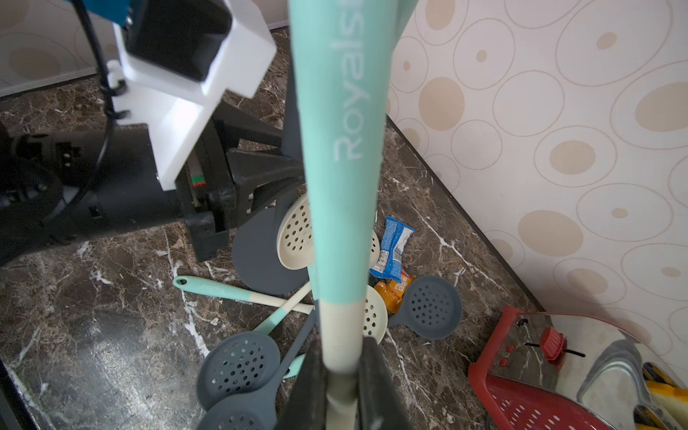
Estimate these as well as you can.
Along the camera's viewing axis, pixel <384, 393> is 6.5 centimetres out.
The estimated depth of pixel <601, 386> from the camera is 30.1 centimetres.
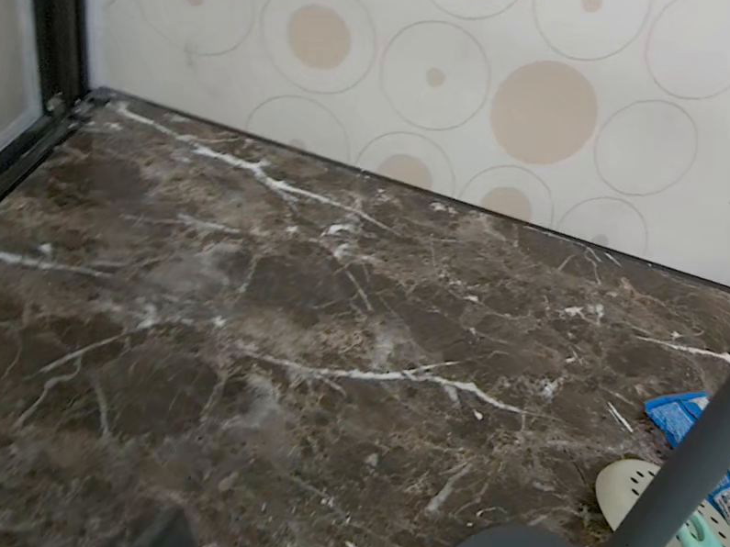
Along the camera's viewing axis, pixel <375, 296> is 49.9 centimetres out.
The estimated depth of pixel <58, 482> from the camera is 37.3 centimetres.
